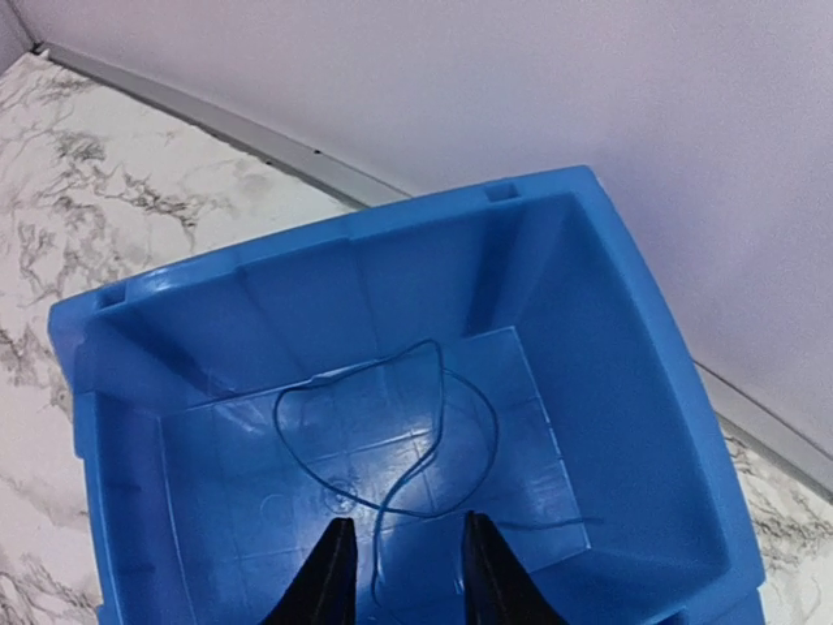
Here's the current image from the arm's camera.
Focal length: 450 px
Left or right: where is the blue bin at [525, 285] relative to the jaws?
Right for the blue bin at [525, 285].
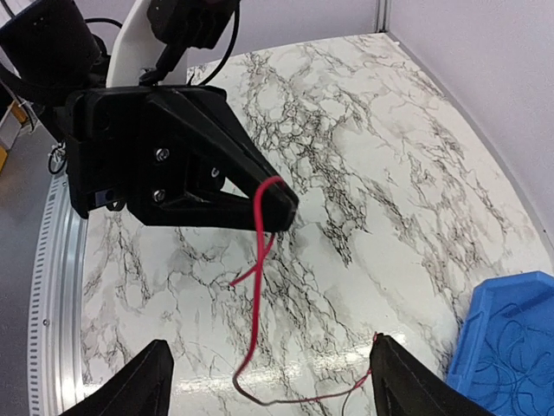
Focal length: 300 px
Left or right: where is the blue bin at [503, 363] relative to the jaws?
Right for the blue bin at [503, 363].
